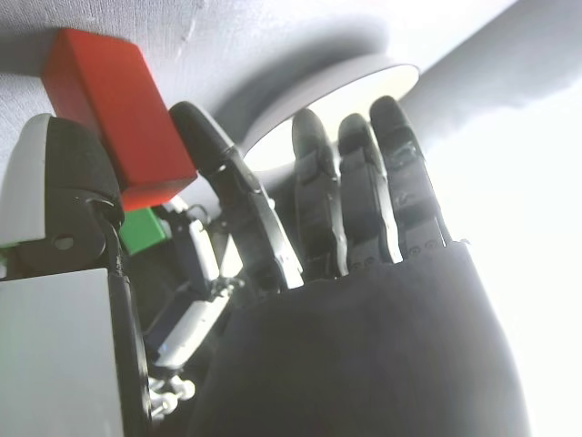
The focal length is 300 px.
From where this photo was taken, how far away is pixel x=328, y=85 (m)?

Close to 0.208 metres.

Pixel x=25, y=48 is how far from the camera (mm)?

About 98 millimetres from the camera.

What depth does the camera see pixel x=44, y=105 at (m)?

Approximately 0.127 metres.

